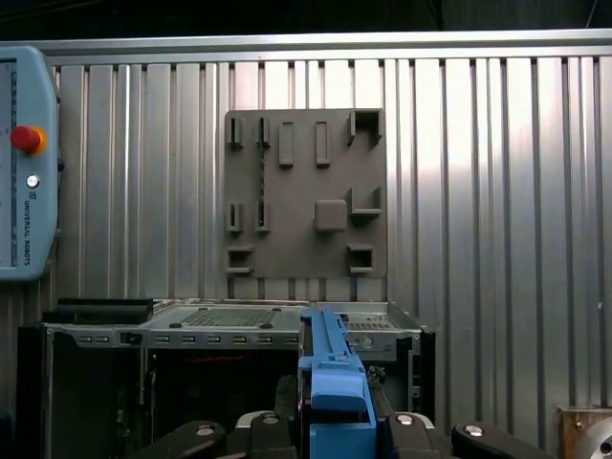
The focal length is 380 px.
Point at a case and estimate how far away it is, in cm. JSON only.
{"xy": [230, 320], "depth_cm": 35.9}
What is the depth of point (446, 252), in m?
0.483
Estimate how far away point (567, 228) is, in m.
0.477
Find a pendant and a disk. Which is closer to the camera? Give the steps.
Pendant: at (24, 163), depth ~ 46.1 cm
Disk: at (335, 392), depth ~ 12.0 cm
Compare the depths: 12.0 < 46.1
Closer to the camera: disk
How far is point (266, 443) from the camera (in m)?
0.095
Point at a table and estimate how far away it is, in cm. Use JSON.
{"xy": [497, 191], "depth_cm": 48.2}
